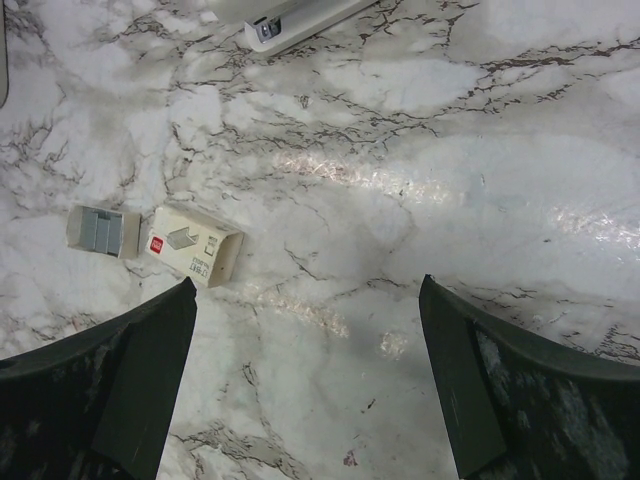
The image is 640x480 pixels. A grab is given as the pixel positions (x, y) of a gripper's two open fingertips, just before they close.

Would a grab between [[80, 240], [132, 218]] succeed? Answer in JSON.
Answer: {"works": false, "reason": "finger_hits_object"}

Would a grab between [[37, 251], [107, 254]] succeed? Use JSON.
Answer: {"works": false, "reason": "finger_hits_object"}

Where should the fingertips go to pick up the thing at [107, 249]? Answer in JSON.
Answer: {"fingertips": [[103, 269], [112, 192]]}

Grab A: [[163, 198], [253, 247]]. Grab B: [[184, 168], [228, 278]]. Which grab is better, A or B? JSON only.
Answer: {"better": "A", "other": "slips"}

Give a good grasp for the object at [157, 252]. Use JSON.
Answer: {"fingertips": [[185, 286], [211, 198]]}

